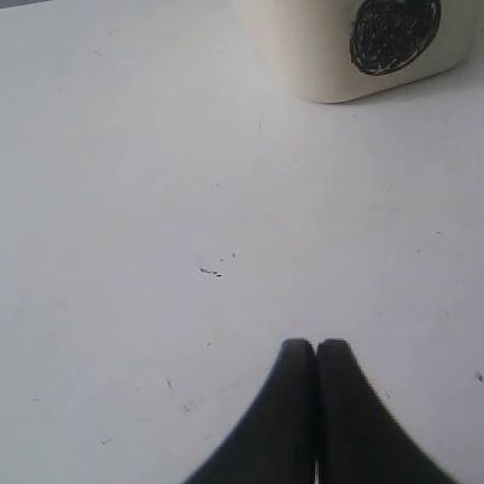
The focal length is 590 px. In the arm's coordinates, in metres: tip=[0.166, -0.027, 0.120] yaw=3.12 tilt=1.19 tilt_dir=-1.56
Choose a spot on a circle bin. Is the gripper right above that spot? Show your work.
Circle bin: at (347, 33)
Spot straight below the gripper: below the image
Gap right in the image ≈ 0.019 m
Gap up in the image ≈ 0.289 m
Image right, in the arm's axes = (cos(yaw), sin(yaw)) = (cos(3.12), sin(3.12)) = (-1.000, 0.022)
Image up, in the arm's axes = (-sin(yaw), cos(yaw)) = (-0.022, -1.000)
Move = gap right * image right + gap up * image up = 0.019 * (-1.000, 0.022) + 0.289 * (-0.022, -1.000) = (-0.025, -0.289) m
Goal = tip + move = (0.166, -0.027) + (-0.025, -0.289) = (0.141, -0.316) m
Distance to move = sqrt((-0.025)^2 + (-0.289)^2) = 0.290 m
Lined up (within 0.02 m)? 0.290 >= 0.02, so no
